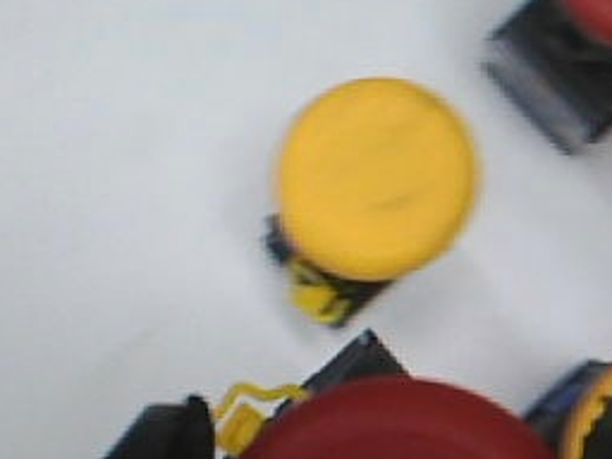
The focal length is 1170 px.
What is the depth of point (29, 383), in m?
0.274
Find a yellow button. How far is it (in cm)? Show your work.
Pixel: (378, 161)
Edges: (377, 80), (377, 280)
Span in the image = 280 − 80 = 200 px
Actual span ≈ 3.7 cm
Depth = focal length × actual span / span in the image = 1170 × 3.7 / 200 = 21.6 cm
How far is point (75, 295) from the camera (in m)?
0.279
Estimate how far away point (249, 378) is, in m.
0.279
